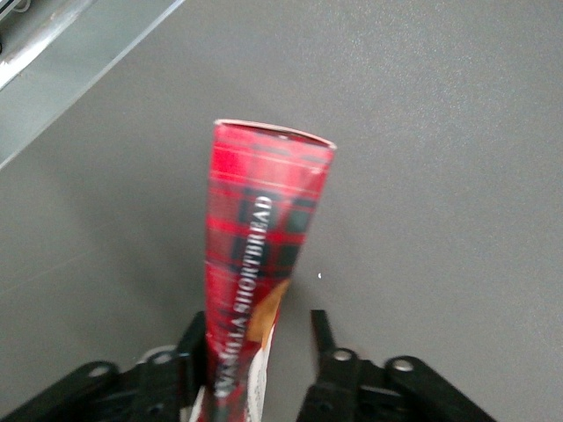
**Question:** Give me the direct distance from the box seen at column 264, row 237 to pixel column 510, row 271. Roughly is fine.
**Answer:** 20 centimetres.

**Question:** How far back from the lens is the box seen at column 264, row 237? Roughly is fine.
**Answer:** 11 centimetres.

**Question:** What's the straight distance from pixel column 29, row 159 over to pixel column 268, row 125? Roughly is fine.
**Answer:** 16 centimetres.

**Question:** is pixel column 268, row 125 behind pixel column 235, row 280 depth-wise
**Answer:** Yes.

